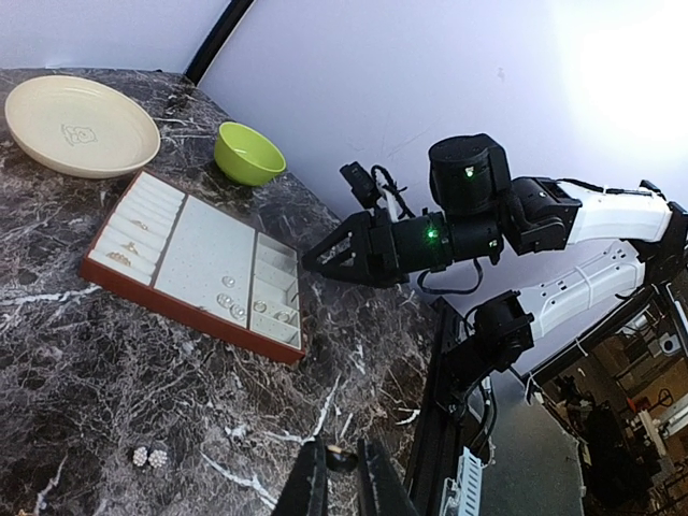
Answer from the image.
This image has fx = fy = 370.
For this image, determine the depth of pixel x=27, y=374. Round it.
17 cm
For this image, determine the depth of pixel x=91, y=401. Round it.
20 cm
For this image, determine the depth of pixel x=364, y=248. Round it.
36 cm
For this image, determine the depth of pixel x=510, y=353. Round it.
44 cm
For this image, determine the depth of pixel x=393, y=84. Round it.
62 cm
